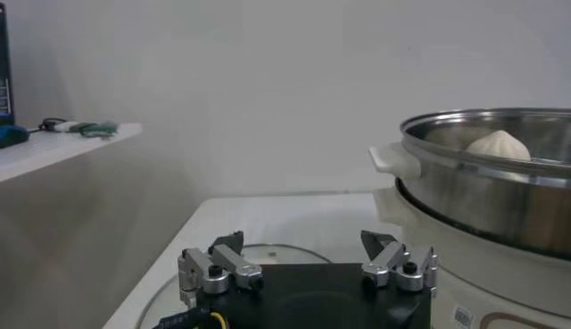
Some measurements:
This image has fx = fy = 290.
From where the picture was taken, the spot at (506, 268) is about 24.6 centimetres away.
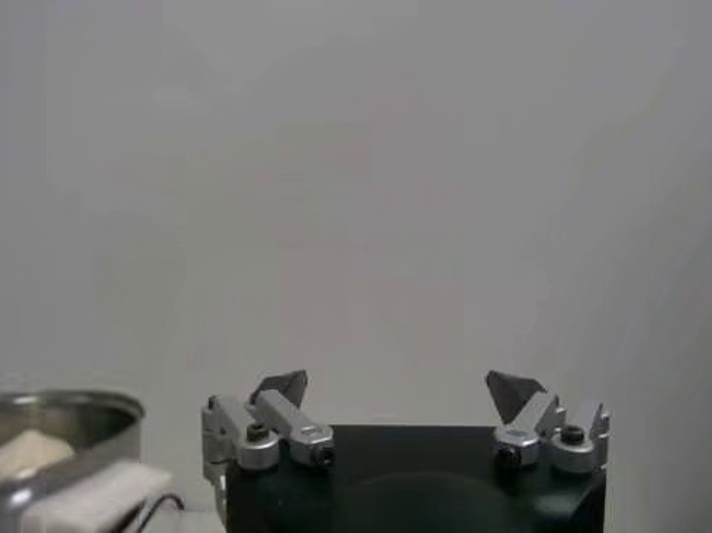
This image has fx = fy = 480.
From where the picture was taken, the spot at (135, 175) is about 73.4 centimetres away.
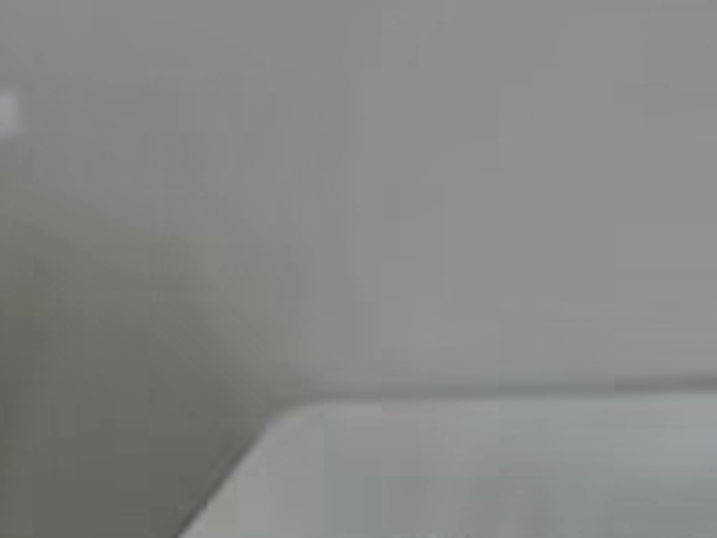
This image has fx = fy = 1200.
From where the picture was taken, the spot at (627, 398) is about 69.5 centimetres away.
